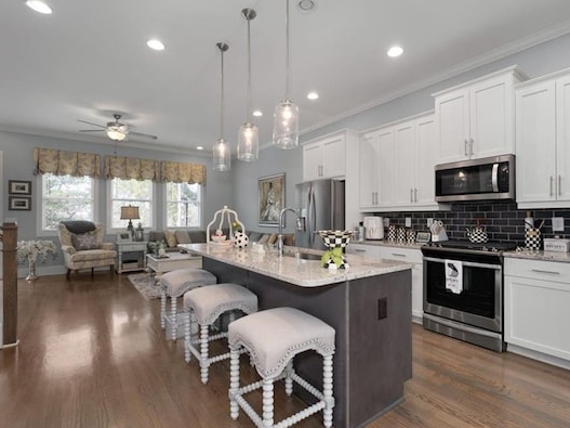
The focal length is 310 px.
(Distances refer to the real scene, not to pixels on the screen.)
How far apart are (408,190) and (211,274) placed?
247 centimetres

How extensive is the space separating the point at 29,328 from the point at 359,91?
15.5 ft

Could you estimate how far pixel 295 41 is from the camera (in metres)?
2.99

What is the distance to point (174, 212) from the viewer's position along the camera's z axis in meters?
7.82

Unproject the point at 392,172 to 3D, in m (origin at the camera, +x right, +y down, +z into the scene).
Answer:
(1.38, -0.52, 3.87)

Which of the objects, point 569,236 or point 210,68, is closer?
point 569,236

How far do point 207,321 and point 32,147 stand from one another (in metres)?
6.40

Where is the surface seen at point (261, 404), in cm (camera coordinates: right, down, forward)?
(-15, 122, 197)

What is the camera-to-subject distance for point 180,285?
2861 millimetres

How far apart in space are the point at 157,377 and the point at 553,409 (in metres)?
2.65

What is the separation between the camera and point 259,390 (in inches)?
84.7

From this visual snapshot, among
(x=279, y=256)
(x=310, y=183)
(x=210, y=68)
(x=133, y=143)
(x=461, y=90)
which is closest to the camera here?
(x=279, y=256)

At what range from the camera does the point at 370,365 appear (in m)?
1.77

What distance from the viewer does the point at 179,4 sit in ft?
8.37

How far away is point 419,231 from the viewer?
3863mm

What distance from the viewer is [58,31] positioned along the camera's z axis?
299 cm

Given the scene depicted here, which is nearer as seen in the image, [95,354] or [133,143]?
[95,354]

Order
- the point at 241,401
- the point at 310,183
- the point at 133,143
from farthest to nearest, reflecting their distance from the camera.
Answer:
1. the point at 133,143
2. the point at 310,183
3. the point at 241,401

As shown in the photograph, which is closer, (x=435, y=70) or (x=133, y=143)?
(x=435, y=70)

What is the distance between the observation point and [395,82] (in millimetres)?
3816

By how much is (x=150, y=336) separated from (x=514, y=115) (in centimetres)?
404

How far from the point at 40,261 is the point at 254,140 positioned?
5934mm

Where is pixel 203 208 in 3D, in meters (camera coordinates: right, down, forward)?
(-2.08, -0.13, 8.17)
